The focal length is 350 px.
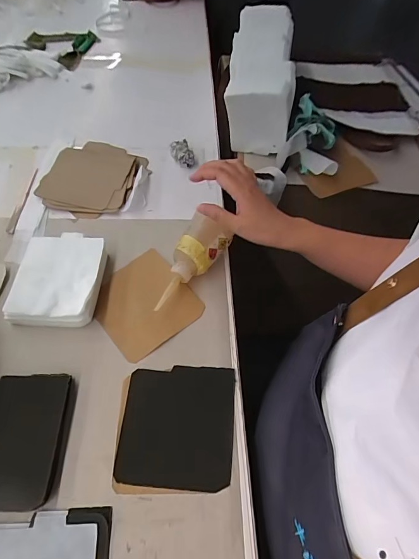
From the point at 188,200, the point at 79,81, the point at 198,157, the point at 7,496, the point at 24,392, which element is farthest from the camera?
the point at 79,81

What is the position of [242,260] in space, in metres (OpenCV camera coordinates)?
(0.092, -0.051, 0.971)

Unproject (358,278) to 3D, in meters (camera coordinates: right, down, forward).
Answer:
(0.211, -0.001, 0.501)

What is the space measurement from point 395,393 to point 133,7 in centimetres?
129.1

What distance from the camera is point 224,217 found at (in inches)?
18.53

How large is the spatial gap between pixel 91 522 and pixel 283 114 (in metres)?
0.696

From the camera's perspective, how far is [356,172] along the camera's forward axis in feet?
2.272

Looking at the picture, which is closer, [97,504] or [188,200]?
[97,504]

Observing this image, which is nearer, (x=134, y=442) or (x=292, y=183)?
(x=134, y=442)

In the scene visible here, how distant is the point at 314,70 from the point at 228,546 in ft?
3.303

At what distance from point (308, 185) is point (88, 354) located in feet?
1.624

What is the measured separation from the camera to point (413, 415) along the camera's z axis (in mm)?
239

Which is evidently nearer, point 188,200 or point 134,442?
point 134,442

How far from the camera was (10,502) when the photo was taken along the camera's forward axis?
354mm

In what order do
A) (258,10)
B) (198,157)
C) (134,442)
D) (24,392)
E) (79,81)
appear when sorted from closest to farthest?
(24,392) → (134,442) → (198,157) → (79,81) → (258,10)

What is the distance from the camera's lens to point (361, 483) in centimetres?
24.6

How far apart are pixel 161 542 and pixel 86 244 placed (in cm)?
37.4

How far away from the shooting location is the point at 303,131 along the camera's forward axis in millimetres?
656

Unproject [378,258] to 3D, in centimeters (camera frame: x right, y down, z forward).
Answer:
(23.6, -2.8, 49.3)

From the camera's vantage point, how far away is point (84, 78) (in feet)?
2.529

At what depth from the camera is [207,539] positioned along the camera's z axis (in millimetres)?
352

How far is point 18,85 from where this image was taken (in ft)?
2.503

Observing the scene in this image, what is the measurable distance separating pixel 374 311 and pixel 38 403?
37.7cm
